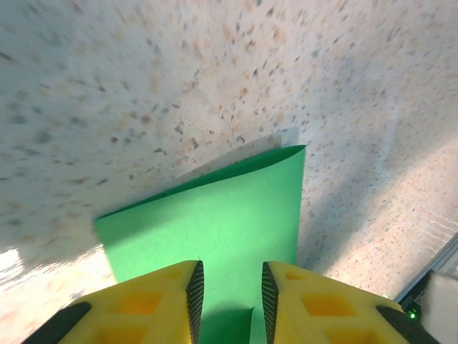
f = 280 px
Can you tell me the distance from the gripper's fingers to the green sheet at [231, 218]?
36 millimeters

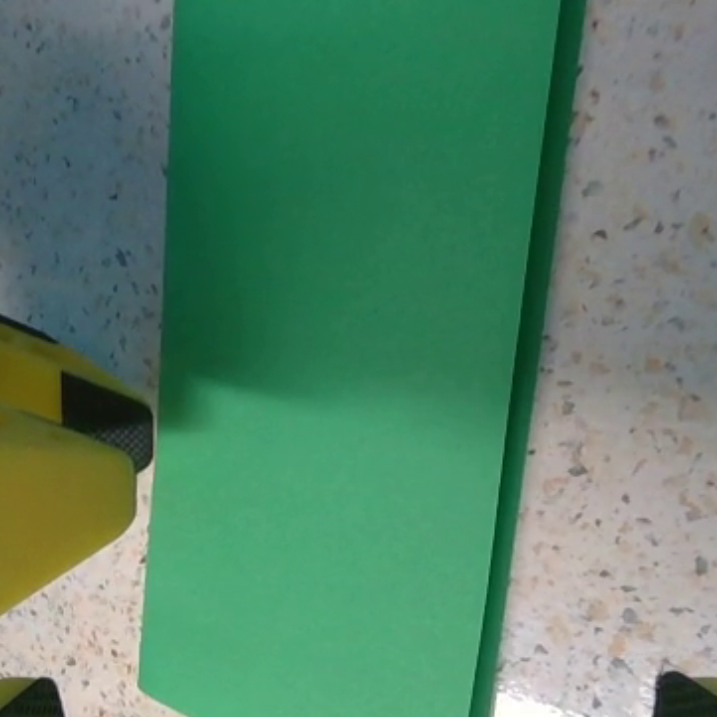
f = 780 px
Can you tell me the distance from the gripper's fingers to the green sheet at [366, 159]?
113 millimeters

